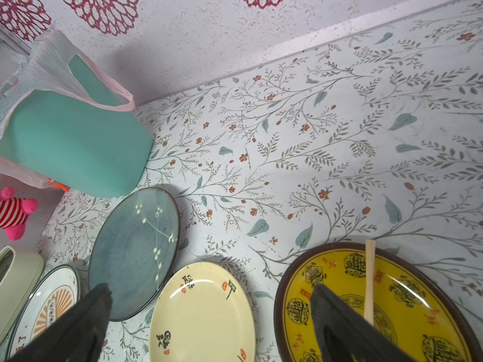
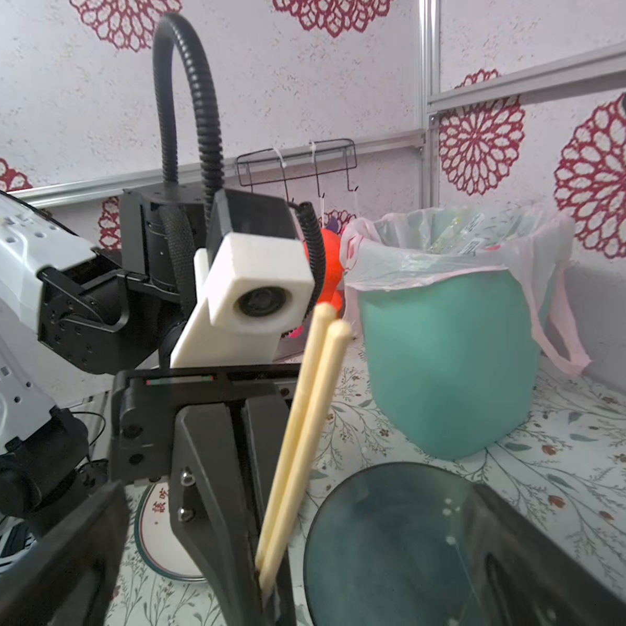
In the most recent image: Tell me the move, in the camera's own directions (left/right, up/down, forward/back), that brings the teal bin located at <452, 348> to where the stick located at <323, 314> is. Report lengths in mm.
163 millimeters left / 41 millimeters up / 308 millimeters back
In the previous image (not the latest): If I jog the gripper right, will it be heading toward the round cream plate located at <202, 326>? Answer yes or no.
no
